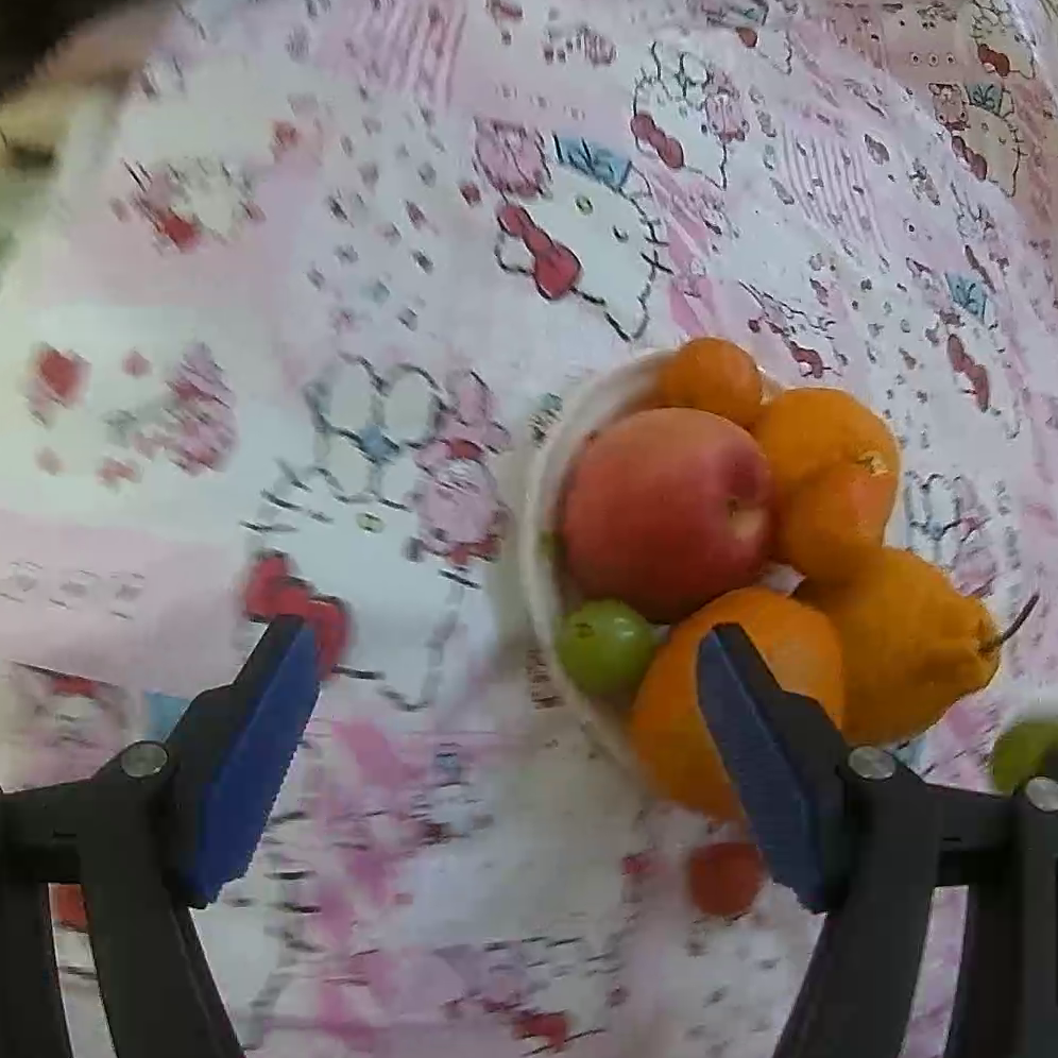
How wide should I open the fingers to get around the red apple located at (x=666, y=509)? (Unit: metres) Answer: about 0.080 m
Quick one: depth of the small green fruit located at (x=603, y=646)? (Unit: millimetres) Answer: about 212 mm
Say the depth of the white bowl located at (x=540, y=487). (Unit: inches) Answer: about 9.6 in
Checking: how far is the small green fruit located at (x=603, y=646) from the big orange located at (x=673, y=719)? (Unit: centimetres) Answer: about 3.7 cm
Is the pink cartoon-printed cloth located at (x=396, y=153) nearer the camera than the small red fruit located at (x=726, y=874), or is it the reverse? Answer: the small red fruit
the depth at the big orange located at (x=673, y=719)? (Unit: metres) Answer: about 0.184 m
